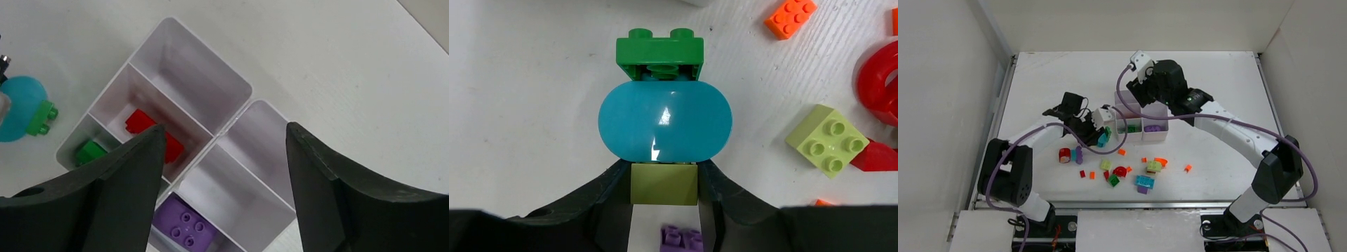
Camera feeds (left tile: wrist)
Operator: In this picture, the tray seen at (x=199, y=66) is left of the gripper or right?
Robot: left
Operator: What is the depth gap between the gripper fingertips and the tray seen at (x=199, y=66), along the approach direction only? Roughly is fine.
Robot: 5 inches
